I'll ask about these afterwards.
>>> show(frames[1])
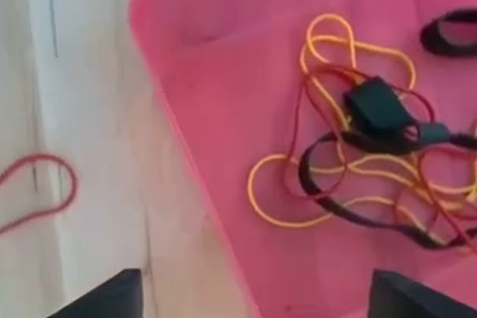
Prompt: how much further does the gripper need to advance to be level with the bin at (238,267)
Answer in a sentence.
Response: The bin at (238,267) lies ahead of the gripper tips, along the gripper axis, by 14.1 centimetres.

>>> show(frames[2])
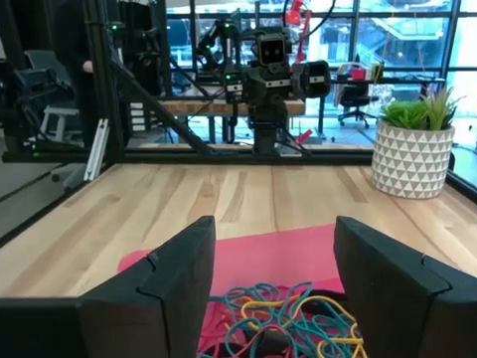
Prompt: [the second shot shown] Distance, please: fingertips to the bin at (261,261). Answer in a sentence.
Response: The bin at (261,261) is located 25.5 centimetres from the end effector's fingertips.

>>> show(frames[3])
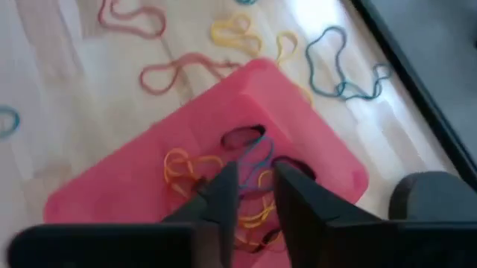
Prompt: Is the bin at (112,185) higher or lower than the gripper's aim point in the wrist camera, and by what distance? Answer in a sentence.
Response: In the gripper's own frame, the bin at (112,185)'s up/down displacement from the approach line is 8.6 centimetres down.

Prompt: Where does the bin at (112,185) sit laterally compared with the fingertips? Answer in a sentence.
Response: Measured sideways from the fingers, the position of the bin at (112,185) is 14.4 centimetres to the left.

